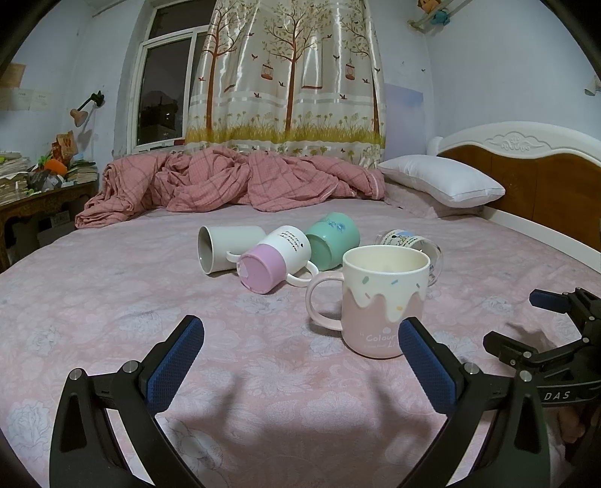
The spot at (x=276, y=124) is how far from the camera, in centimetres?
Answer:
Maybe 121.3 centimetres.
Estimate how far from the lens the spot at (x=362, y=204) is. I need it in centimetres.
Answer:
Approximately 105.9 centimetres.
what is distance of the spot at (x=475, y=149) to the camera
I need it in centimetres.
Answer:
92.0 centimetres, roughly.
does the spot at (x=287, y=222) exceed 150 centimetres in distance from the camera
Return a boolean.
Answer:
false
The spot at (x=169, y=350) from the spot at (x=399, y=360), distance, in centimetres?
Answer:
Just about 19.8 centimetres.
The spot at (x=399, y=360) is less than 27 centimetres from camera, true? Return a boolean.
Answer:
true
